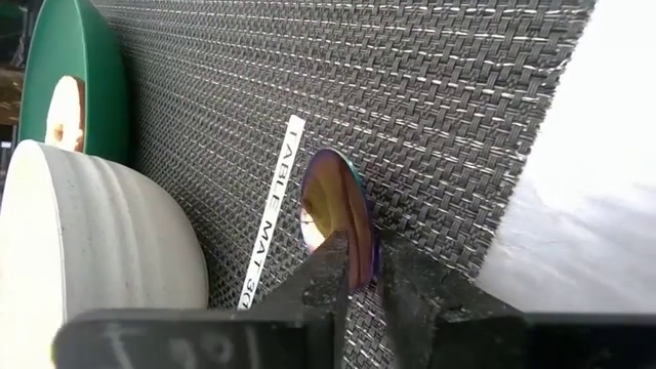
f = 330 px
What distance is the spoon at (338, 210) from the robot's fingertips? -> approx. 0.013 m
